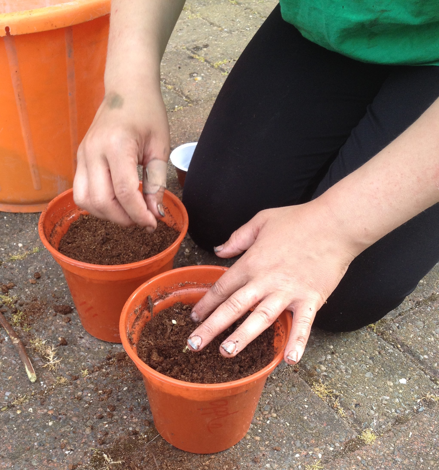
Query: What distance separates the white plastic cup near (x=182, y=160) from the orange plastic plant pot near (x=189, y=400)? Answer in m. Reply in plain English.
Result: Taking depth into account, the white plastic cup near (x=182, y=160) and the orange plastic plant pot near (x=189, y=400) are 0.363m apart.
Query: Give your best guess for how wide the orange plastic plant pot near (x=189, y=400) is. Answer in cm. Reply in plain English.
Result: The width across the orange plastic plant pot near (x=189, y=400) works out to 13.2cm.
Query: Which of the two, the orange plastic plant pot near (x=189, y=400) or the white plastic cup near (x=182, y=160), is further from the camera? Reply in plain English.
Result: Of the orange plastic plant pot near (x=189, y=400) and the white plastic cup near (x=182, y=160), the more remote from the camera is the white plastic cup.
